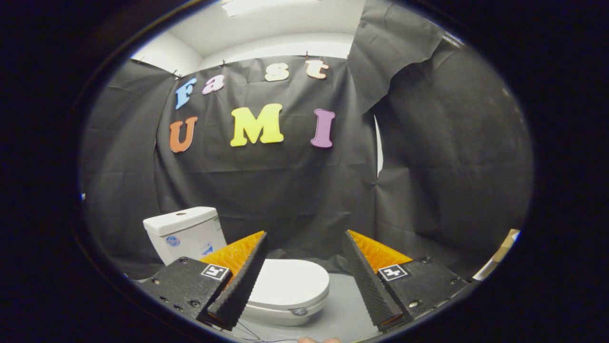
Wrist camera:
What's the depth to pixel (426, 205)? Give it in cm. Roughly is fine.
53

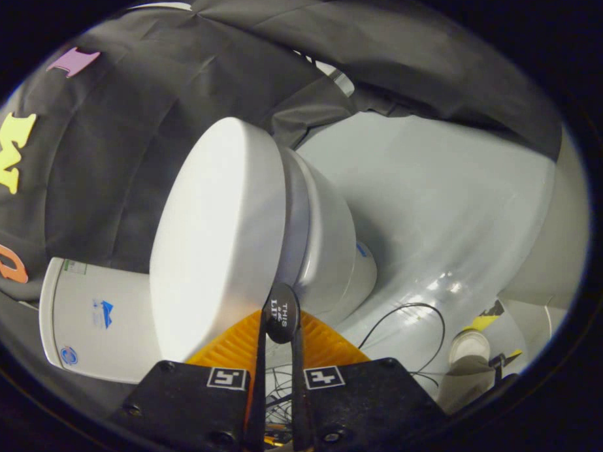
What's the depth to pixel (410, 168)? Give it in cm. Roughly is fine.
46

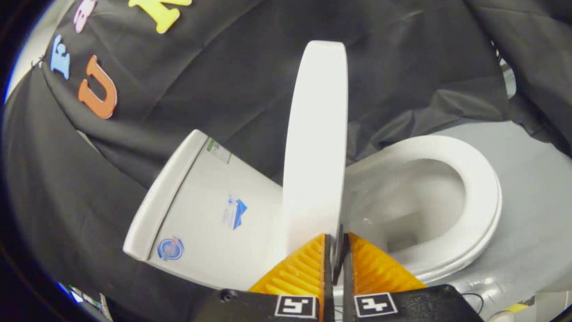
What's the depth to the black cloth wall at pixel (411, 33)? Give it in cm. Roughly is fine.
65

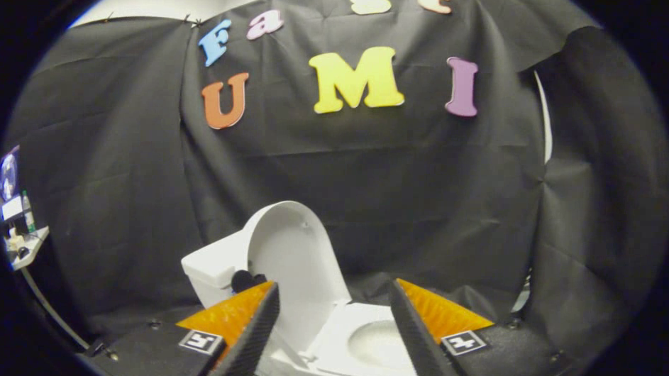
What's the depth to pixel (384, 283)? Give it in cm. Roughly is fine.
118

